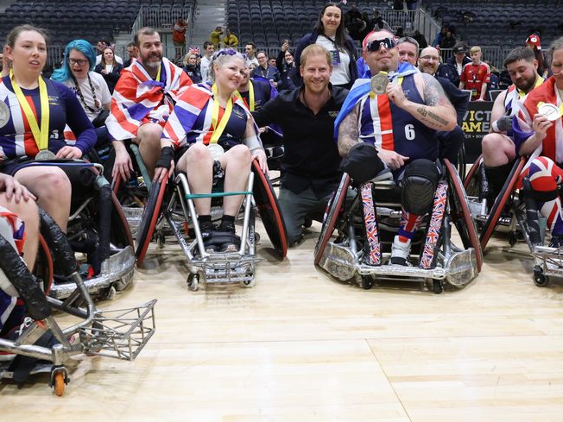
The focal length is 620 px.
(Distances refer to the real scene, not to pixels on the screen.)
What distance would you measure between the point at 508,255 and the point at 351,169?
159 cm

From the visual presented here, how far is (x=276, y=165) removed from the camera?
794cm

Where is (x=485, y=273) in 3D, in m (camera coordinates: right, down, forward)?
(1.29, 0.39, 3.96)

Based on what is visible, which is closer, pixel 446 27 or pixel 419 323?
pixel 419 323

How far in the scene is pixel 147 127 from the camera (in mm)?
4328

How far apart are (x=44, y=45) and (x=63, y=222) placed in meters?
1.06

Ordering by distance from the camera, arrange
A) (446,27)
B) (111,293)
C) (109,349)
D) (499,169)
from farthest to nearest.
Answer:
(446,27)
(499,169)
(111,293)
(109,349)

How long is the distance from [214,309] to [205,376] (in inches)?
32.5

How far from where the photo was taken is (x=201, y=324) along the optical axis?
305cm

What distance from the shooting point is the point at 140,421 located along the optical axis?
211 cm

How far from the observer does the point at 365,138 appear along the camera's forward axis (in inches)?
152

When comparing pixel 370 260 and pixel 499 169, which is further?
pixel 499 169

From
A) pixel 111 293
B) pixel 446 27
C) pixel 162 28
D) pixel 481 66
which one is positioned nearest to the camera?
pixel 111 293

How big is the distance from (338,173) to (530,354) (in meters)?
2.16

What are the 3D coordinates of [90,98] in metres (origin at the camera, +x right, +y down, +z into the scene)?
(-1.50, -0.88, 4.77)

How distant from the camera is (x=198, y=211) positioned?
3806 mm

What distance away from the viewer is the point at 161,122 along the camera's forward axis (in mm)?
4426

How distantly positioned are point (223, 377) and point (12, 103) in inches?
77.4

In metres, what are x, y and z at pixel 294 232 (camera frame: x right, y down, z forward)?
(0.10, 0.16, 4.52)

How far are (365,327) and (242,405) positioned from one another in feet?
3.12

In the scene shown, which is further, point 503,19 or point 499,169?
point 503,19

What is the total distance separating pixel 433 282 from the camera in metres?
3.54

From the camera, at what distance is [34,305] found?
2.13m
